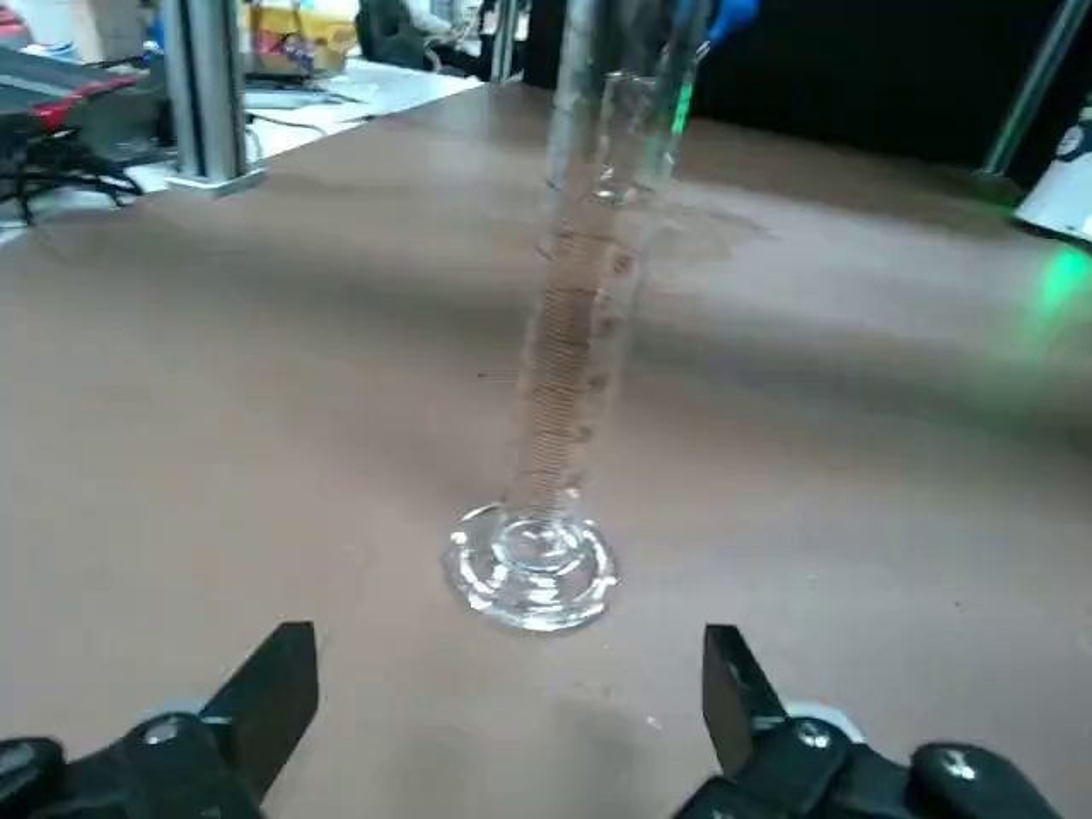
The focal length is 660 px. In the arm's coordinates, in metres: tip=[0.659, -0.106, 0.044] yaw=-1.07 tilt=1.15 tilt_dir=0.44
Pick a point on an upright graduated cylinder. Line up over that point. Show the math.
Upright graduated cylinder: at (563, 376)
Spot straight below the gripper: (498, 735)
Error right in the image ≈ 0.006 m
Error up in the image ≈ 0.057 m
Image right, in the arm's axes = (cos(yaw), sin(yaw)) = (cos(-1.07), sin(-1.07)) = (0.480, -0.877)
Image up, in the arm's axes = (-sin(yaw), cos(yaw)) = (0.877, 0.480)
Move = error right × image right + error up × image up = 0.006 × (0.480, -0.877) + 0.057 × (0.877, 0.480) = (0.053, 0.022) m
New position = tip + move = (0.659, -0.106) + (0.053, 0.022) = (0.712, -0.084) m
Length of the move = √(0.053² + 0.022²) = 0.057 m
Lined up already (within 0.02 m)? 0.057 ≥ 0.02, so no
